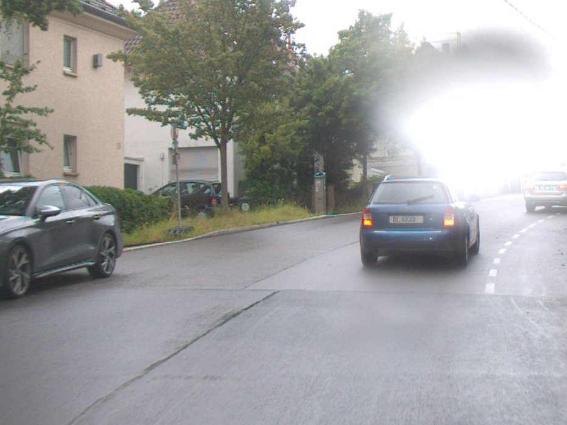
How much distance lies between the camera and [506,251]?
18023 mm

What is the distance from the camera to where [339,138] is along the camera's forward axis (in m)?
45.1

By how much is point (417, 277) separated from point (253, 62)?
602 inches

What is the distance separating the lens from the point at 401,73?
130ft

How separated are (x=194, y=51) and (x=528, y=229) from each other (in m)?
11.2

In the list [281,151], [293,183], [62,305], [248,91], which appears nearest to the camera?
[62,305]

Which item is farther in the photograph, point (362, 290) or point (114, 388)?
point (362, 290)

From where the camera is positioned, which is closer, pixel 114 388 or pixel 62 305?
pixel 114 388

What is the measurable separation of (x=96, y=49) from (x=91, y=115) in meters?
2.10

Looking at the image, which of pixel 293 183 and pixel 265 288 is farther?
pixel 293 183

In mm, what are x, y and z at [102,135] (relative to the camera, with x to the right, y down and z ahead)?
(-5839, -2409, 32810)

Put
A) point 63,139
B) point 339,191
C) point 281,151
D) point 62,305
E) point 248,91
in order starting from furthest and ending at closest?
1. point 339,191
2. point 281,151
3. point 63,139
4. point 248,91
5. point 62,305

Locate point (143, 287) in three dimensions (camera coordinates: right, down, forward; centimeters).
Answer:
(-178, 92, 1301)

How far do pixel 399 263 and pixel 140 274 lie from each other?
4.10 meters

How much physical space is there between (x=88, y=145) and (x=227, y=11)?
7100mm

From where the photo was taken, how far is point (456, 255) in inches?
599

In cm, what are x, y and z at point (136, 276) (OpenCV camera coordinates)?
(-218, 90, 1507)

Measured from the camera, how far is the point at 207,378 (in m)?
7.25

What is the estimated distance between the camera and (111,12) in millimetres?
32931

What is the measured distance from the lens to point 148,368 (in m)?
7.78

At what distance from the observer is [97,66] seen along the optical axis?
3258 cm

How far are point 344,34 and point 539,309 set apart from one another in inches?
1262

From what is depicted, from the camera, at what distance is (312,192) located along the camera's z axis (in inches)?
1720
